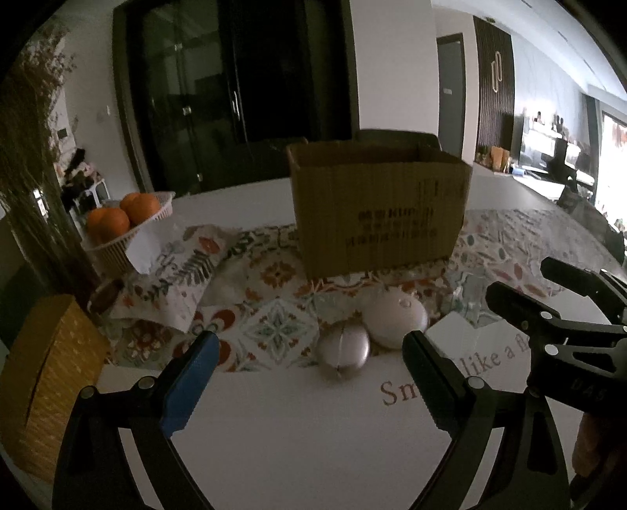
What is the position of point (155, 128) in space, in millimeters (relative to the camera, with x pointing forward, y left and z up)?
(1194, 1062, 948)

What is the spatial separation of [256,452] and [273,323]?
0.15 m

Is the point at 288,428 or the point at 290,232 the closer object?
the point at 288,428

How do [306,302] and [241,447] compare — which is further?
[306,302]

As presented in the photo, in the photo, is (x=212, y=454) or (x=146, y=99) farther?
(x=146, y=99)

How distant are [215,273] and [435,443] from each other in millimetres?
357

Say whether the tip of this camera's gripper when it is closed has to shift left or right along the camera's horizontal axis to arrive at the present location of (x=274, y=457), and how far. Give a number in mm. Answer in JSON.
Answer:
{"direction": "left", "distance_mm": 30}

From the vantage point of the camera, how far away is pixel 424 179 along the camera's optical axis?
24.3 centimetres

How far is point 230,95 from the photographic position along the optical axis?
1167 millimetres

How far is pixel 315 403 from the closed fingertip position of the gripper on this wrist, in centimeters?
10.8

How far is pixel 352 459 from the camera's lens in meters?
0.15

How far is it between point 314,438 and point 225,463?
8.3 cm

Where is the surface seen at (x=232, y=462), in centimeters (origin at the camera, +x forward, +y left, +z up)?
(14.8, 6.7, -16.8)

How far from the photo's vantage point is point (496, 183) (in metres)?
0.62

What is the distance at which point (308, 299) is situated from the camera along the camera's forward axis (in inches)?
11.61

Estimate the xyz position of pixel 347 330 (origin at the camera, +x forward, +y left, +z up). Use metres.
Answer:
(0.223, -0.035, -0.061)

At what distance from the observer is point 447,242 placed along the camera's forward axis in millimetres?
308

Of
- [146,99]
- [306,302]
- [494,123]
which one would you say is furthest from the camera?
[494,123]

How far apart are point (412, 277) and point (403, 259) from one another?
0.095 ft

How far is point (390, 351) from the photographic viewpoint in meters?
0.23

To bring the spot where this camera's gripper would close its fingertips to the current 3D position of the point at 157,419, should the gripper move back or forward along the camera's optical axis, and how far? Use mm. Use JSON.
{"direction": "back", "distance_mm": 80}

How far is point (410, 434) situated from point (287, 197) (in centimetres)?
52.0

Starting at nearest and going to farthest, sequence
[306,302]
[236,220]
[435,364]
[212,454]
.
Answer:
[435,364] → [212,454] → [306,302] → [236,220]

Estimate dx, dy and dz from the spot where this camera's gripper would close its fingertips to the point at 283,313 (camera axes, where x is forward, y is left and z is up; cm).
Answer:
(15.1, 3.2, -2.0)

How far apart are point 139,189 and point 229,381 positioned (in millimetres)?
1739

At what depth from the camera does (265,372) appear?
221mm

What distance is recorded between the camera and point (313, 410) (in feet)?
0.62
